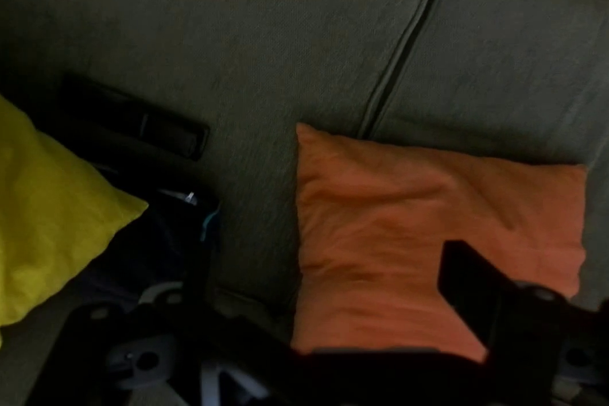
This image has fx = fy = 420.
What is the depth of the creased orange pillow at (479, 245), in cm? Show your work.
Physical size ≈ 32.9 cm
Edge pixels: (300, 237), (584, 251)
Size in the image = √((584 − 300)² + (251 − 237)²) = 284 px
Distance from the camera = focal length × physical size / size in the image = 420 × 32.9 / 284 = 48.7 cm
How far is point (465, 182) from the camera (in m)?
0.483
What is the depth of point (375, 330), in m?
0.468
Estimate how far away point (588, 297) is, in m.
0.608
